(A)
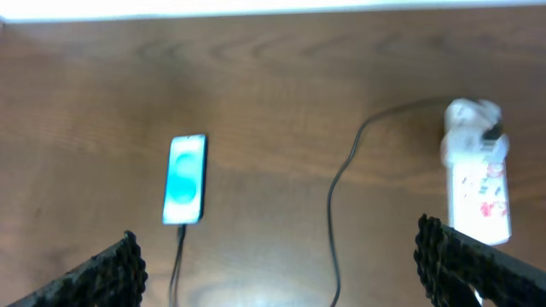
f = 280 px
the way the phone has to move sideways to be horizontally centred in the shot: right.
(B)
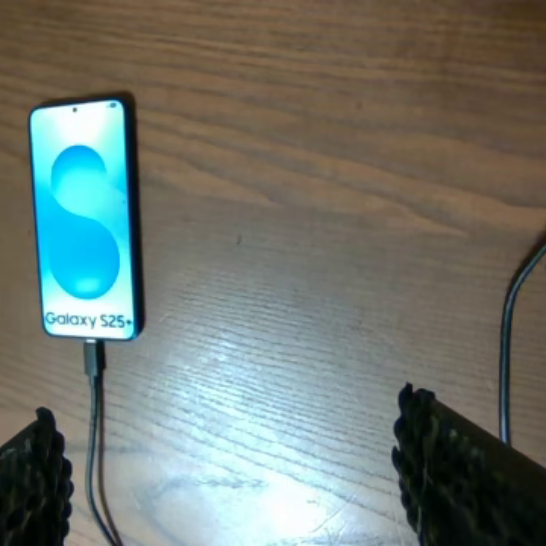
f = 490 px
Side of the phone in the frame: left.
